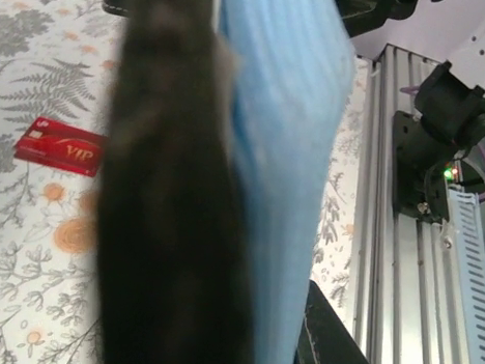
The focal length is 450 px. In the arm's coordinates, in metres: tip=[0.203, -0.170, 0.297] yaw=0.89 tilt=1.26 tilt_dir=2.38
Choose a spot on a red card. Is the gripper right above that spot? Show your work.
Red card: pixel (60, 147)
Spot straight below the gripper: below the image
Offset right in the image ~ -0.152 m
Offset up in the image ~ 0.299 m
Image right, in the arm's axes = (cos(yaw), sin(yaw)) = (cos(0.89), sin(0.89)) = (0.629, 0.777)
Image up, in the arm's axes = (-sin(yaw), cos(yaw)) = (-0.777, 0.629)
Move = offset right * image right + offset up * image up = -0.152 * (0.629, 0.777) + 0.299 * (-0.777, 0.629) = (-0.328, 0.070) m
Target = tip + move = (0.203, -0.170) + (-0.328, 0.070) = (-0.125, -0.100) m
Distance to move = sqrt((-0.328)**2 + 0.070**2) = 0.335 m
Lined up (within 0.02 m)? 0.335 >= 0.02, so no
